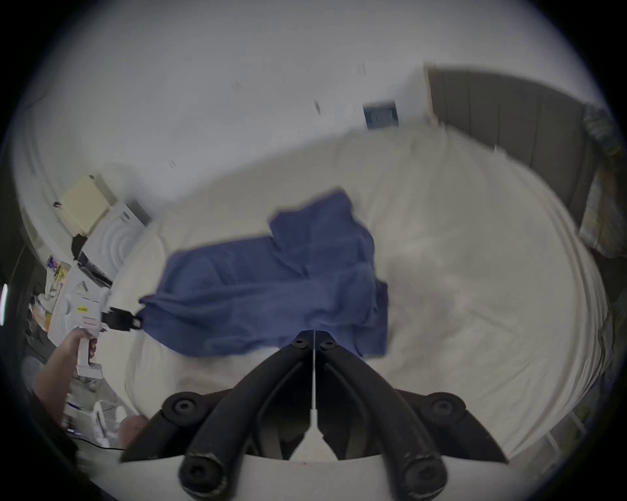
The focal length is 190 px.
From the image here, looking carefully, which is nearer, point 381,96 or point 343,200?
point 343,200

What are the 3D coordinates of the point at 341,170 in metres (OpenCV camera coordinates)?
(0.084, -0.241, 0.517)

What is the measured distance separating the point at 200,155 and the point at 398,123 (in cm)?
115.0

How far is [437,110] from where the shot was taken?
565 millimetres

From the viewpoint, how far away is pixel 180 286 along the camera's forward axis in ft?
1.298

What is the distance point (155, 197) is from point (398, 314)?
1702mm

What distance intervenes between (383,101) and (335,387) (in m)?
1.085

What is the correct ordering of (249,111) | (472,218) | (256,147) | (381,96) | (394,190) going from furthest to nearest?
(256,147), (249,111), (381,96), (394,190), (472,218)

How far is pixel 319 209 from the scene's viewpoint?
34.8 cm

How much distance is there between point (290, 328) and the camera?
9.47 inches

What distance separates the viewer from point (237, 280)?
13.25 inches

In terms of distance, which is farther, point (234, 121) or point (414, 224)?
point (234, 121)

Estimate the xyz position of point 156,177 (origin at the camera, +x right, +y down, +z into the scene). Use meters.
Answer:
(-1.149, -0.537, 0.966)

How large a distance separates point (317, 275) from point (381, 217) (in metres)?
0.170

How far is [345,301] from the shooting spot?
0.236 metres

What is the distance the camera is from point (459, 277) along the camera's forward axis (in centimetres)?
21.3

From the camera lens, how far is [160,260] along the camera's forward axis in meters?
0.543

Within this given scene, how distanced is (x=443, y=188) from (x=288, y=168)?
1.787 ft

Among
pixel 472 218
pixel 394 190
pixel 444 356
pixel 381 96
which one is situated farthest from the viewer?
pixel 381 96

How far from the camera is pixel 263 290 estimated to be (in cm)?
29.4

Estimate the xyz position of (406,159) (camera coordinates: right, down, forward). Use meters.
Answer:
(0.266, -0.262, 0.448)

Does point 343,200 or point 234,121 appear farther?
point 234,121

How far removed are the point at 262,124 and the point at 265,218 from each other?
26.82 inches
